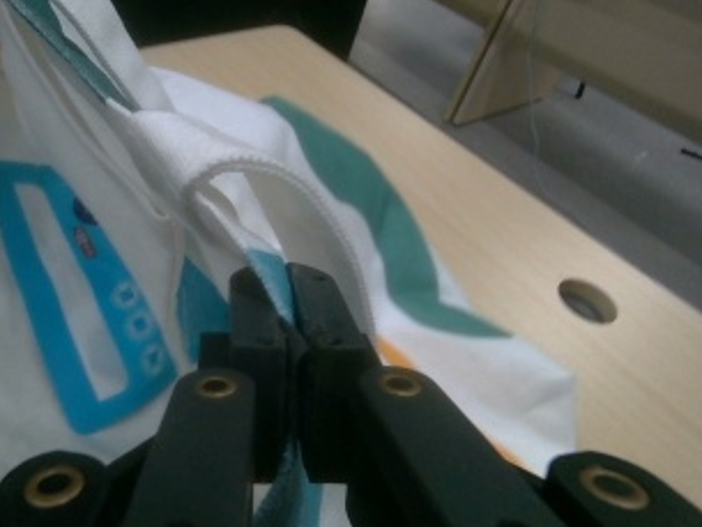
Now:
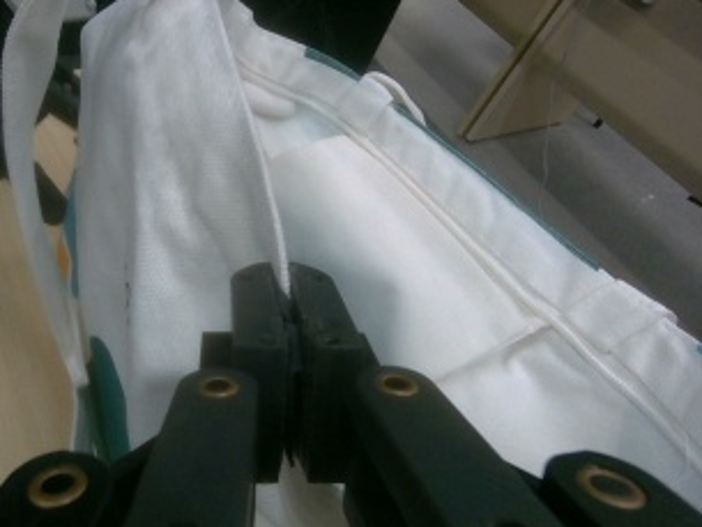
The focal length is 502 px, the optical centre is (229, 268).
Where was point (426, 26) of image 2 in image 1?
[398, 30]
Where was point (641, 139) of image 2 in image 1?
[622, 94]
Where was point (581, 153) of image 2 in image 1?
[567, 123]
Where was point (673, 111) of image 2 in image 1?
[648, 62]
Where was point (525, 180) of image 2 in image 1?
[518, 154]
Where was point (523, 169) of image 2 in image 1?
[514, 144]
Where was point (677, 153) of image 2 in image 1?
[660, 101]
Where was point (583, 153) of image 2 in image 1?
[569, 122]
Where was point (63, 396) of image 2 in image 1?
hidden
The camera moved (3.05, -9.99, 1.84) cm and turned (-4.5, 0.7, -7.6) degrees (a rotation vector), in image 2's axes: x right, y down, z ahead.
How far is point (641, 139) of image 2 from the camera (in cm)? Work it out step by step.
Match in image 1: (622, 94)
Lens distortion: small
Corrected for the turn = (622, 94) rotated by (4.5, -0.7, 7.6) degrees = (645, 105)
Disparity in y = 105 - 139 = -34 px
Pixels from centre = 105 - 268 = -163 px
Depth = (focal length * move down - pixels from centre * move ahead) / disparity = (502 * (-9.99) - (-163) * 1.84) / (-34) = (-5014.98 - (-299.92)) / (-34) = -4715.06 / (-34) = 138.7 cm
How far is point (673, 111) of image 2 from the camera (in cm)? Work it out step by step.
Match in image 1: (648, 62)
Lens distortion: small
Corrected for the turn = (648, 62) rotated by (4.5, -0.7, 7.6) degrees = (677, 76)
Disparity in y = 76 - 111 = -35 px
Pixels from centre = 76 - 268 = -192 px
Depth = (focal length * move down - pixels from centre * move ahead) / disparity = (502 * (-9.99) - (-192) * 1.84) / (-35) = (-5014.98 - (-353.28)) / (-35) = -4661.7 / (-35) = 133.2 cm
